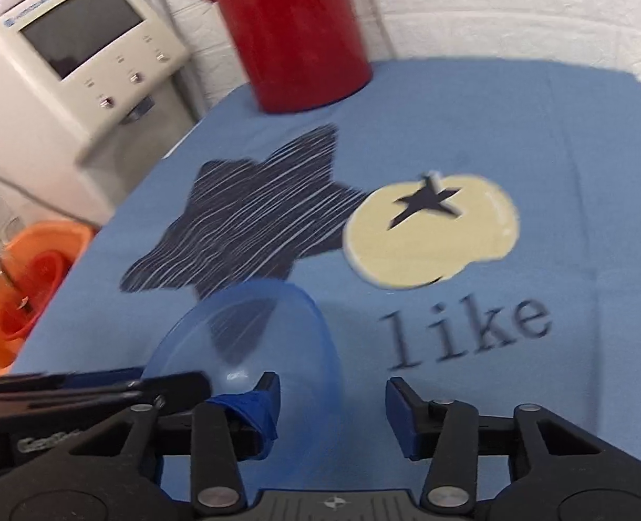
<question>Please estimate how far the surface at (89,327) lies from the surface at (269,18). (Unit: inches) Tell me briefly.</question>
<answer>About 12.7 inches apart.</answer>
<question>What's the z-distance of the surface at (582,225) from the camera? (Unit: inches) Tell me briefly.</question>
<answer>About 7.8 inches from the camera.</answer>
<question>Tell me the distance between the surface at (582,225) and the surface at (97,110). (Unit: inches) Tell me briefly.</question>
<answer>~19.0 inches</answer>
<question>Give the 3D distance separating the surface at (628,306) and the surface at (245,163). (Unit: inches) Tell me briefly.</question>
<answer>Around 12.4 inches, point to point.</answer>
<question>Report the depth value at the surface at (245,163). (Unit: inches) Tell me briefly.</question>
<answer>I'd estimate 13.6 inches.</answer>
